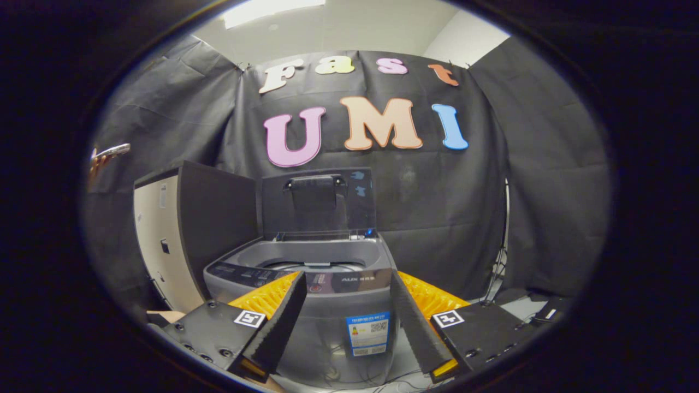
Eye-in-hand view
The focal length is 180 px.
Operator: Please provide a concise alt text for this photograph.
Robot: A fisheye view shows a two-fingered gripper in front of an open top-loading washing machine, with colourful letters mounted on a black backdrop.
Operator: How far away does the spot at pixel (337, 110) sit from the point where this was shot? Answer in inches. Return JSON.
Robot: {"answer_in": 26.2}
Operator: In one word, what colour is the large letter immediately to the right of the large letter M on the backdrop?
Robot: Blue
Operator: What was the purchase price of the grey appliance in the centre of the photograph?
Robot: The purchase price of the appliance cannot be determined from the photograph.
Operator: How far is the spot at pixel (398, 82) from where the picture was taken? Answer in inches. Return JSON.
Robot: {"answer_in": 26.7}
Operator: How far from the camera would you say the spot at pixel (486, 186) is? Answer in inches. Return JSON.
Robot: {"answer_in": 26.2}
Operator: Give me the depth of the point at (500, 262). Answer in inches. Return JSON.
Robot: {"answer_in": 27.2}
